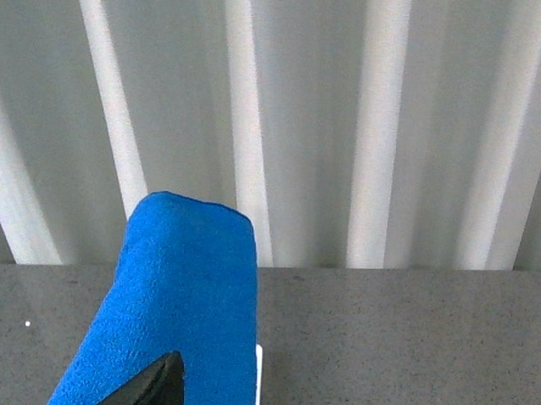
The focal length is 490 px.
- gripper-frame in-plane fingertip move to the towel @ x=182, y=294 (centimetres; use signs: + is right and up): (-10.6, -10.2)
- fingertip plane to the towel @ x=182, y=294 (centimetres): 19.0
